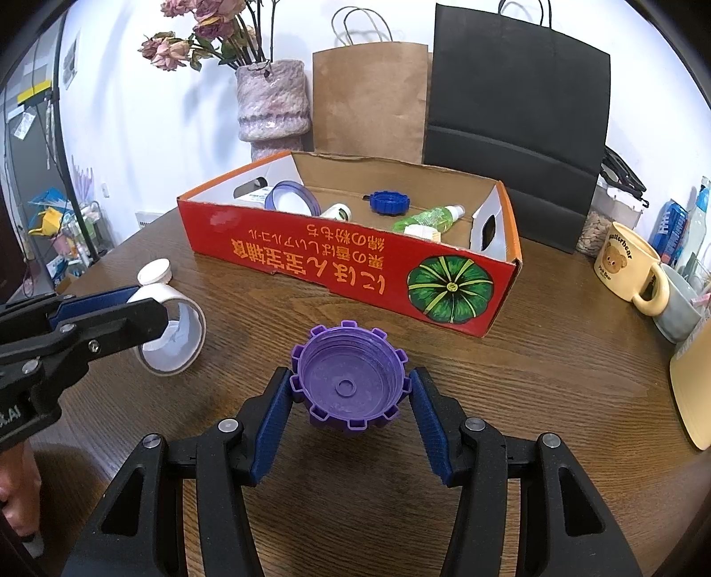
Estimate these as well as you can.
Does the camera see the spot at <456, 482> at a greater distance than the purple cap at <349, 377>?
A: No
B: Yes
A
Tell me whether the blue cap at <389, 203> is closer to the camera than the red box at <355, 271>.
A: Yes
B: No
B
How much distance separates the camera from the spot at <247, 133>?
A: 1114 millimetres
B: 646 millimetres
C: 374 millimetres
C
